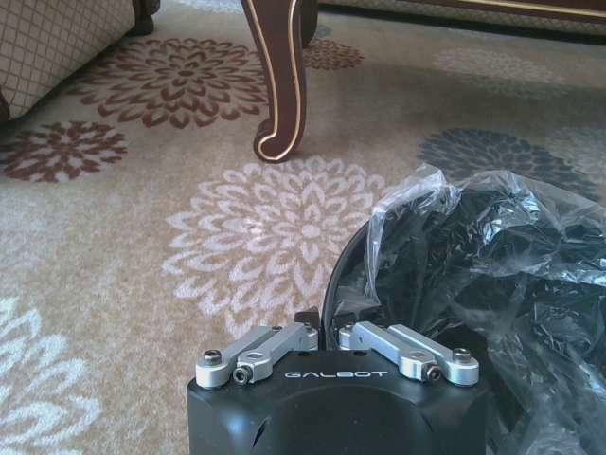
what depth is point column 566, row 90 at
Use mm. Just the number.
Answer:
1201
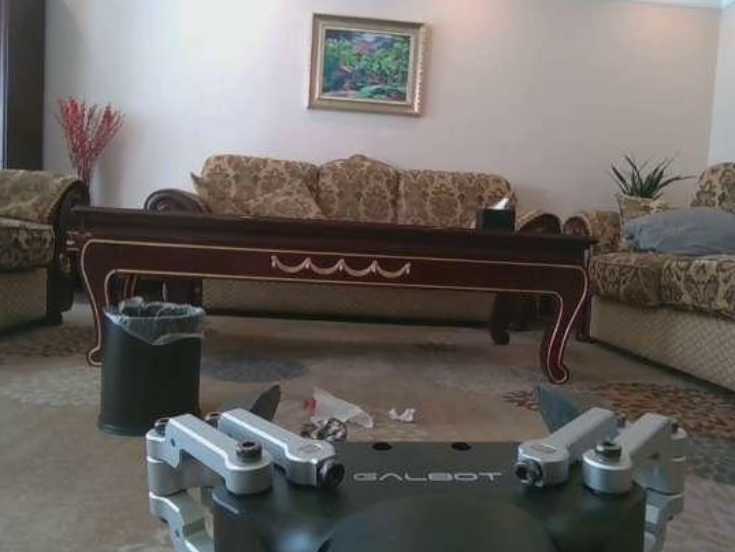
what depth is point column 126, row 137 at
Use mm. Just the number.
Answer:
3737
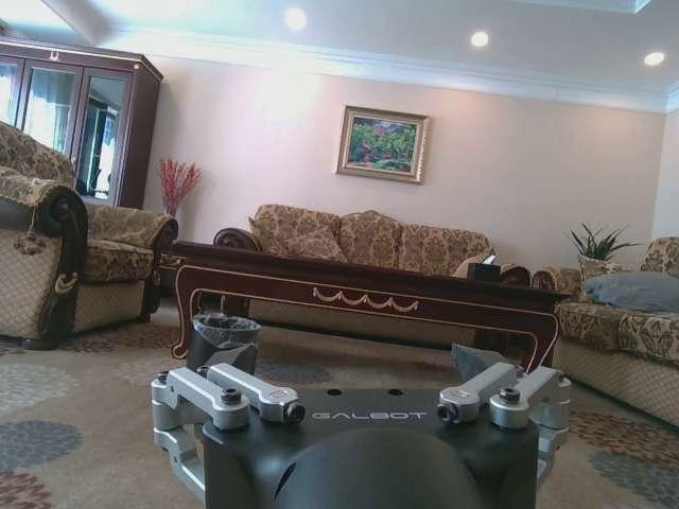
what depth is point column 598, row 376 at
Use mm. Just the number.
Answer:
2087
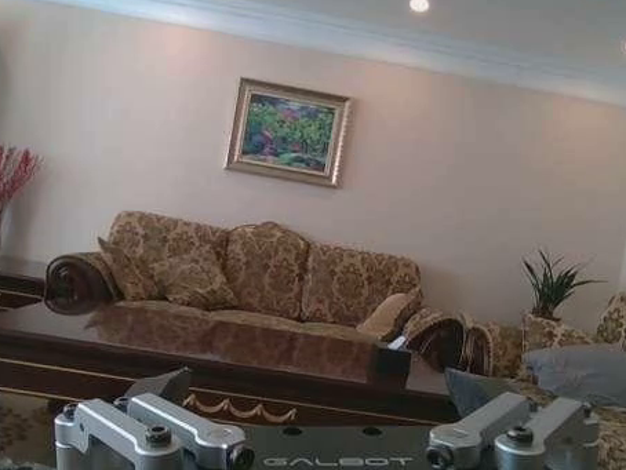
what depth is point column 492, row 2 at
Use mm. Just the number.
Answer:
3325
